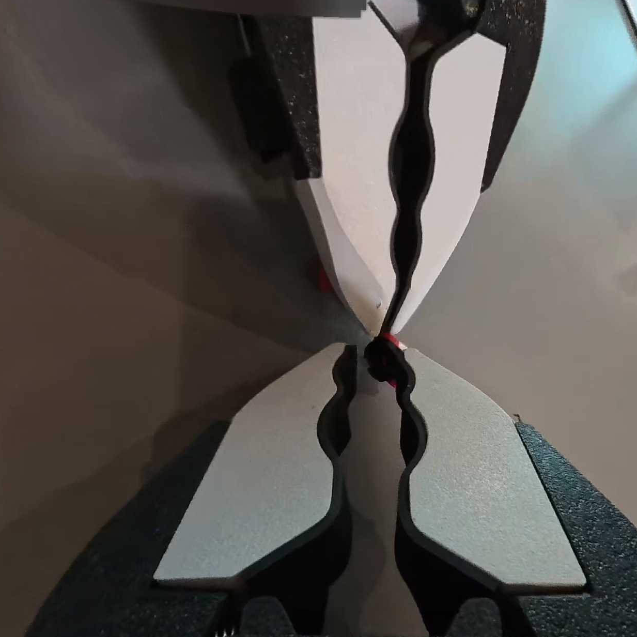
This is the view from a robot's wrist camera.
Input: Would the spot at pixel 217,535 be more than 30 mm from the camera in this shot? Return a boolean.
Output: true
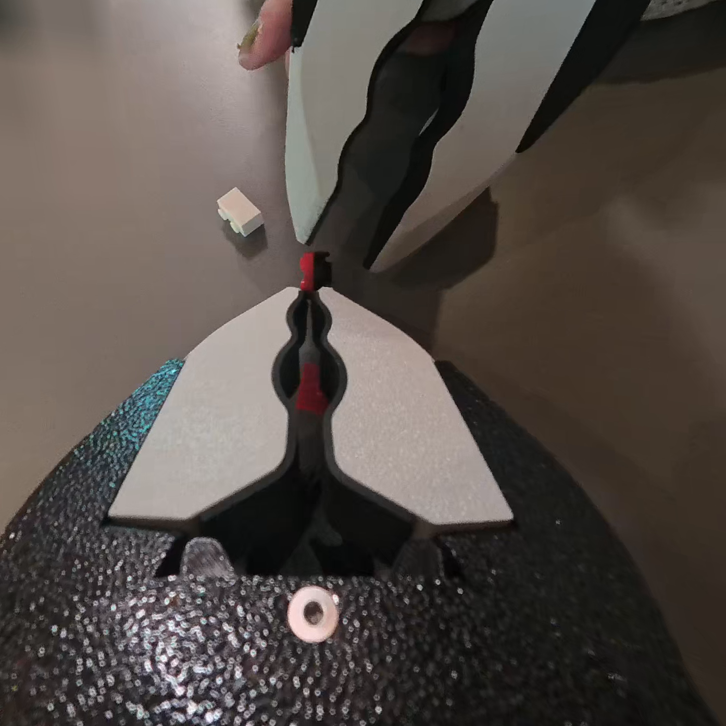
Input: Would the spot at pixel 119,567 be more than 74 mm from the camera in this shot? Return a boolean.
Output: false
